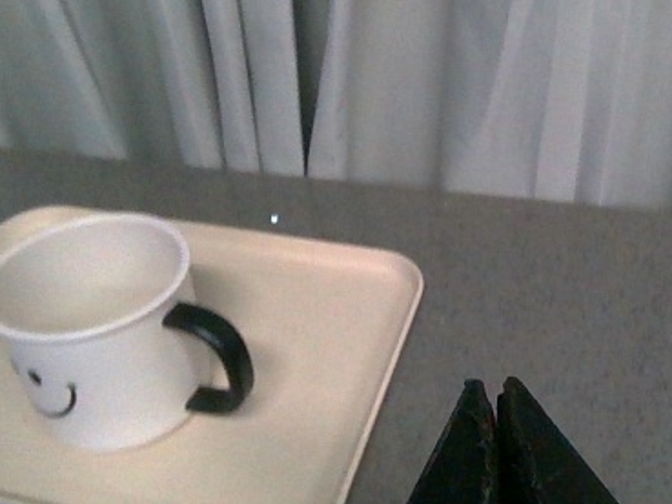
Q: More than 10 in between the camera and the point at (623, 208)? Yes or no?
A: yes
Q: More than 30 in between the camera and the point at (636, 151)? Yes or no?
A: no
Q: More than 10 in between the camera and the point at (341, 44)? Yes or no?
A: yes
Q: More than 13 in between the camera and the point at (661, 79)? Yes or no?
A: yes
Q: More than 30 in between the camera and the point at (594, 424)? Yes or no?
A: no
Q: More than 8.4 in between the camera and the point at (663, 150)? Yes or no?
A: yes
